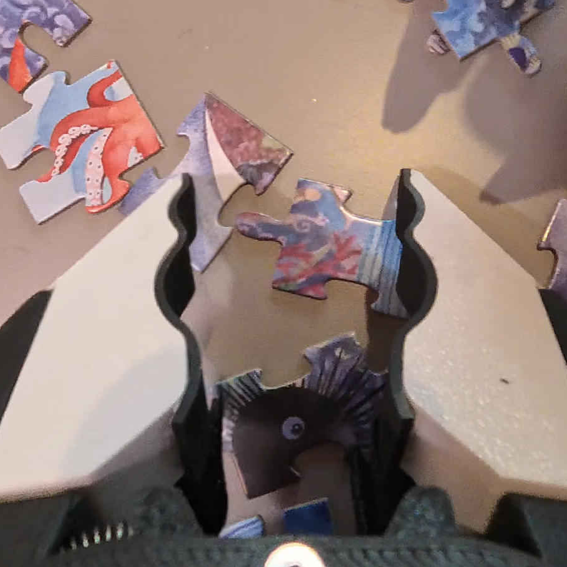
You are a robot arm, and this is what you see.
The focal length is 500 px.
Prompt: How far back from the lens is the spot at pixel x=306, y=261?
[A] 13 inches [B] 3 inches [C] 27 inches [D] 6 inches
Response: [D]

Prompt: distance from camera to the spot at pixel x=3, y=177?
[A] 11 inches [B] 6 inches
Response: [B]

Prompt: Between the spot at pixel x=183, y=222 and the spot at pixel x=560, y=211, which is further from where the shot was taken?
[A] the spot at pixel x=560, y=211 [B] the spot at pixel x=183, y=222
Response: [A]

